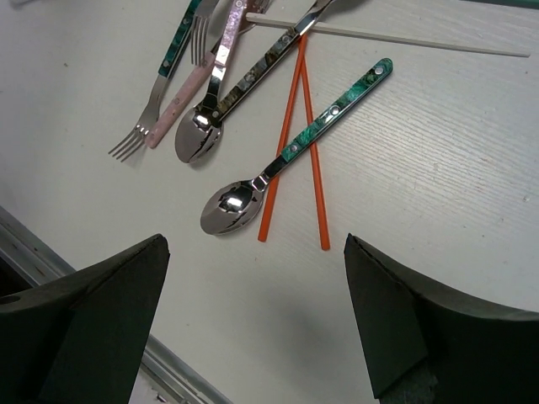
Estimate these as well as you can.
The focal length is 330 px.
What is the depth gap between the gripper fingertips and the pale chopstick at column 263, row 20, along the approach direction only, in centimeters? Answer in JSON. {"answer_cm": 24.6}
